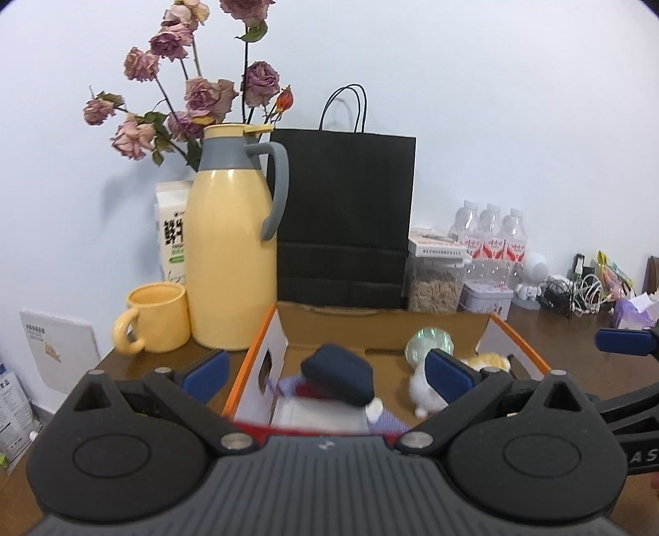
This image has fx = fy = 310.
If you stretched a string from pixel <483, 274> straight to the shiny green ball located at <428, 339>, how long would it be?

Estimated: 33.7 cm.

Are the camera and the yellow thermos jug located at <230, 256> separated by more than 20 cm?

yes

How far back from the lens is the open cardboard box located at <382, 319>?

About 42.4 cm.

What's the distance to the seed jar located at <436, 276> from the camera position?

It's 54.0 cm away.

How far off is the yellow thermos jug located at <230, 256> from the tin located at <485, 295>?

Looks like 46.6 cm.

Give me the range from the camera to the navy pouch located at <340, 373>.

26.0 cm, roughly.

